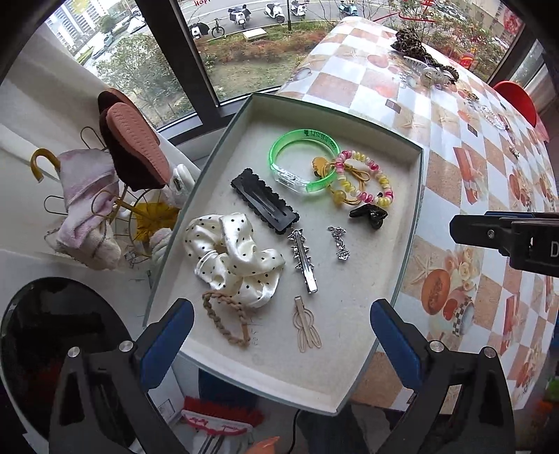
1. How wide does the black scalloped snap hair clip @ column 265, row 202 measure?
1in
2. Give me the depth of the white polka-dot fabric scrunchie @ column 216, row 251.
8in
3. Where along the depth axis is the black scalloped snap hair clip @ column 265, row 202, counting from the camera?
8in
